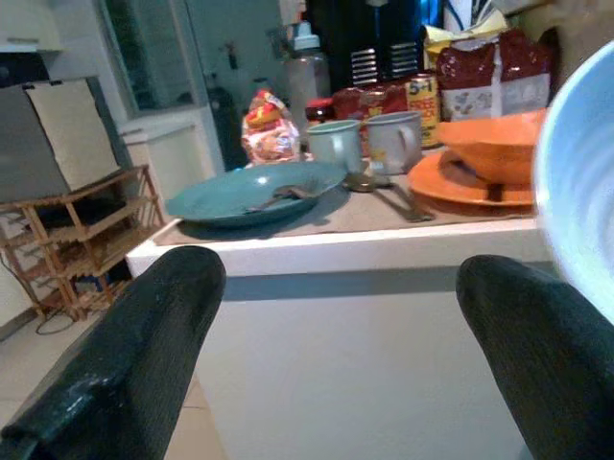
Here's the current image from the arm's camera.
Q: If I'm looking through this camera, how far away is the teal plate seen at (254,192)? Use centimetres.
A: 60.2 centimetres
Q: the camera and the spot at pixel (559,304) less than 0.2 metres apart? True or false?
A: true
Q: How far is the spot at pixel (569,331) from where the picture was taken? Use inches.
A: 2.5 inches
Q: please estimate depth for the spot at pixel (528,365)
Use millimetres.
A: 73 millimetres
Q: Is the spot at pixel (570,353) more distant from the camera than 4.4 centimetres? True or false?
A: true
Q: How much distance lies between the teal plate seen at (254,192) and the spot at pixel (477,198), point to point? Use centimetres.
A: 32.3 centimetres
